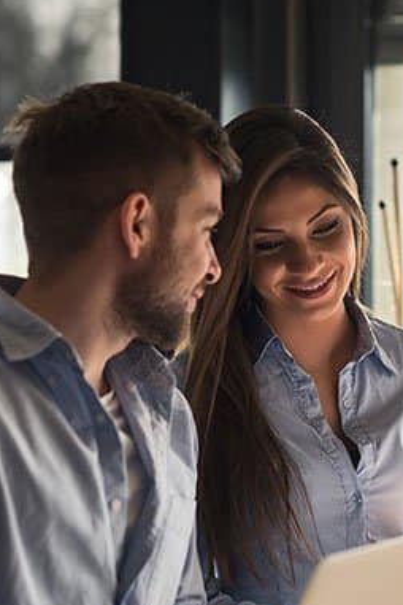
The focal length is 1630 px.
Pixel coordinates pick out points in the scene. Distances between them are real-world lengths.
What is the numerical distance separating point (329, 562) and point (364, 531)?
75cm

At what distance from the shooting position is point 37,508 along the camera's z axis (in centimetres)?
162

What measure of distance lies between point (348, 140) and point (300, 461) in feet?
4.11

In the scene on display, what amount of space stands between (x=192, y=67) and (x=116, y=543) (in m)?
1.70

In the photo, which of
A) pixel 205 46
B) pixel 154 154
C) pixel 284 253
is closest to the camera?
pixel 154 154

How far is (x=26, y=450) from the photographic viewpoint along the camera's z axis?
1621 mm

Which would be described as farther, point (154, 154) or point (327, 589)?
point (154, 154)

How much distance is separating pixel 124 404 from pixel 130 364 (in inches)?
2.5

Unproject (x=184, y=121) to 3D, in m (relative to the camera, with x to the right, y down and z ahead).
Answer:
(-0.02, -0.20, 1.79)

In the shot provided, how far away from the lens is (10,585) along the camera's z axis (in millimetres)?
1583

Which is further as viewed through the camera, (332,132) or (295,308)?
(332,132)

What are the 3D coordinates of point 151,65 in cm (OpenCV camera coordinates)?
(-10, -48, 331)

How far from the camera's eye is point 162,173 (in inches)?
68.7

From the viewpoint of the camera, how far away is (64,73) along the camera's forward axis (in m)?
3.47

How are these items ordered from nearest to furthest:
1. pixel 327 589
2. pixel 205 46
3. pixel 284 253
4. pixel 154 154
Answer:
pixel 327 589 < pixel 154 154 < pixel 284 253 < pixel 205 46

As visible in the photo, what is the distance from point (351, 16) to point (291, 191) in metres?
1.26

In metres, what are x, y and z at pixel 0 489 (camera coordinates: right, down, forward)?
(-0.19, 0.18, 1.58)

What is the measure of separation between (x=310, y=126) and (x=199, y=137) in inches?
19.0

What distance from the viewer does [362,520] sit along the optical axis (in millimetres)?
2187

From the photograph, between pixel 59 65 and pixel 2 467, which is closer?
pixel 2 467

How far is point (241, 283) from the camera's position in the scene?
2.22 m

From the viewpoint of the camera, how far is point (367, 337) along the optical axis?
2.27 metres

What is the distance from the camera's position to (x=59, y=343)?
168cm
